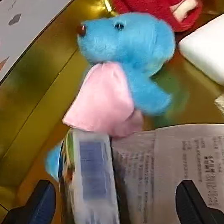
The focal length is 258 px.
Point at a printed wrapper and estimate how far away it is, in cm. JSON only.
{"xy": [164, 193], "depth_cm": 13.0}
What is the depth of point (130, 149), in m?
0.155
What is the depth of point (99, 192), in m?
0.133
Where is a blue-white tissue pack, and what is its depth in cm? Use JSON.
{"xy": [96, 196], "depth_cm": 13.1}
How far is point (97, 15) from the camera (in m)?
0.310
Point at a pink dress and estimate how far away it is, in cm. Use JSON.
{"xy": [105, 101], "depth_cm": 19.1}
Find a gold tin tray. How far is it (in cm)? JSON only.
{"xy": [20, 91], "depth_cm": 24.1}
